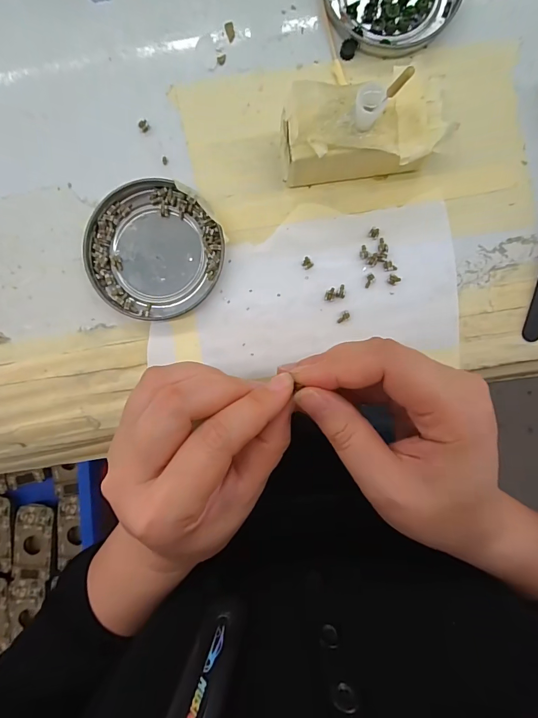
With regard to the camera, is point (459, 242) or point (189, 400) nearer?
point (189, 400)

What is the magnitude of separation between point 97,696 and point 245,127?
1.037 ft

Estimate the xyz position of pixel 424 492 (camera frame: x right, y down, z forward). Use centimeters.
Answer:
(6.6, 5.6, 16.0)

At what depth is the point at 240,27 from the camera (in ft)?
0.74

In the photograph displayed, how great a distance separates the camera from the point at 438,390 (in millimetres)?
153

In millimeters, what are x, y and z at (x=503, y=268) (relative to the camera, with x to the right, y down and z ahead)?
(138, -53, 224)

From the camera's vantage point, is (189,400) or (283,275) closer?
(189,400)

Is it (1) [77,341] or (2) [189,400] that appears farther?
(1) [77,341]

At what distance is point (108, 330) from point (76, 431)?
64 millimetres

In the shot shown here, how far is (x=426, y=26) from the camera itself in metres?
0.22

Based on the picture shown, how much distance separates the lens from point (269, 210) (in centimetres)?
22.7

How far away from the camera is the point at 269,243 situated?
0.23 metres

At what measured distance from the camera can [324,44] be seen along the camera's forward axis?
225mm

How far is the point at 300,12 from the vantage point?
0.743 feet

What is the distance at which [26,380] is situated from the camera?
0.22m

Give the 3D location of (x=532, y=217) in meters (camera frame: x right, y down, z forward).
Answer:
(0.155, -0.084, 0.224)

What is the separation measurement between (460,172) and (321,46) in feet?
0.36

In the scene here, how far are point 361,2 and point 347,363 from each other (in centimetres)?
21.8

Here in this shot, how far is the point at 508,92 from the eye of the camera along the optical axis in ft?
0.73

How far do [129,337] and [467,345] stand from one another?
20.2 cm

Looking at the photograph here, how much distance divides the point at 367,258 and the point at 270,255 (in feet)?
0.19
